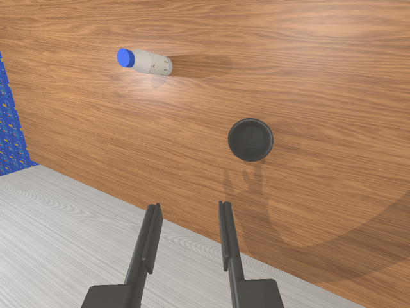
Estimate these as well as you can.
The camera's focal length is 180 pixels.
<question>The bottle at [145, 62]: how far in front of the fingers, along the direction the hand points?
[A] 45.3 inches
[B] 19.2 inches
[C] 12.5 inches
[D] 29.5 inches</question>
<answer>C</answer>
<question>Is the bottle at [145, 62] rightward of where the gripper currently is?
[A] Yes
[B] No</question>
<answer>B</answer>
